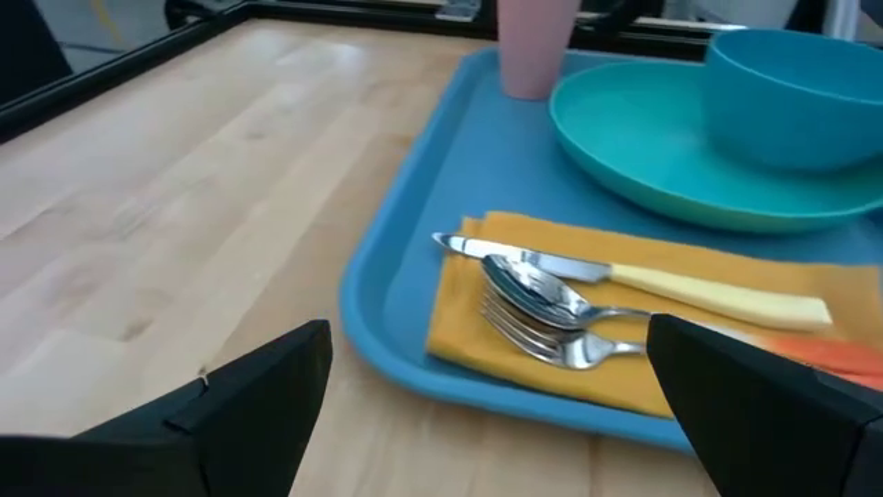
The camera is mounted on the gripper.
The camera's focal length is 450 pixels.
Check the distance from my fingertips to the knife at (563, 267). (in cm) approx. 16.7 cm
